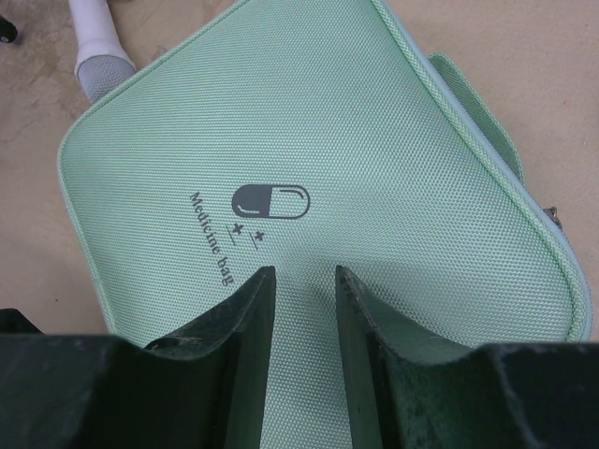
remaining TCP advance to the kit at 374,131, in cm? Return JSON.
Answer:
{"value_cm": 6.1}
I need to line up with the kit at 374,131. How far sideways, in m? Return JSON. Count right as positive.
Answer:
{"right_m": 0.032}
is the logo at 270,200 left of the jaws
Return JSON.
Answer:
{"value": true}
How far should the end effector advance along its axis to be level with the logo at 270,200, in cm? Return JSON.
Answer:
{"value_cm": 4.3}
